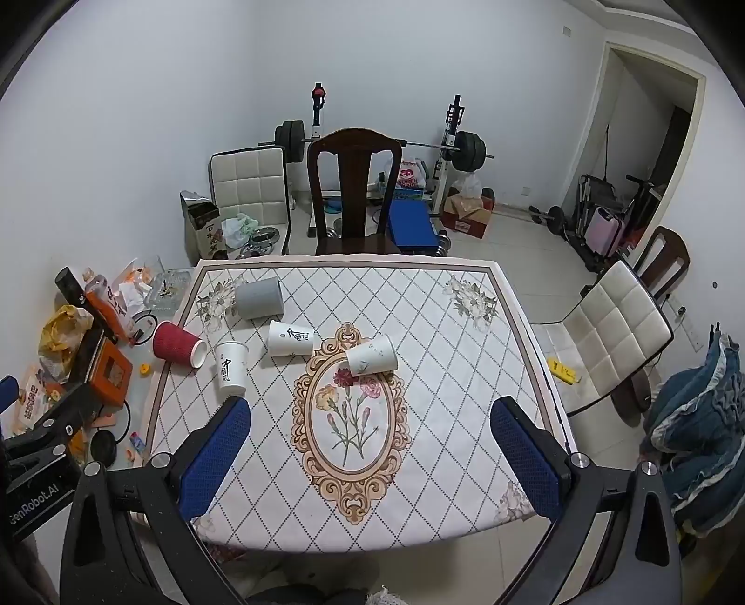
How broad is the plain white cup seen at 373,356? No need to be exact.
about 6 cm
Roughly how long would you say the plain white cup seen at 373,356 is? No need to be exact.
about 9 cm
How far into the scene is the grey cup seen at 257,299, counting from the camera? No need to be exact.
about 59 cm
